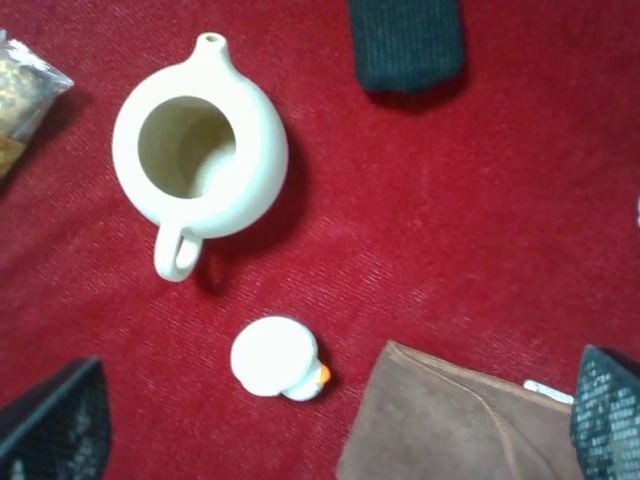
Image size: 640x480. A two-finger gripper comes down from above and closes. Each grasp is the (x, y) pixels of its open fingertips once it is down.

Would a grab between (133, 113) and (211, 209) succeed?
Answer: No

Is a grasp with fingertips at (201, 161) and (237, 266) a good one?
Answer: Yes

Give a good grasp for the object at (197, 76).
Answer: [[112, 212], [200, 156]]

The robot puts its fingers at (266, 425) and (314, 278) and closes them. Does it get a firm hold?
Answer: Yes

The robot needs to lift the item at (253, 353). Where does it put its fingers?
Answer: [[267, 402], [303, 298]]

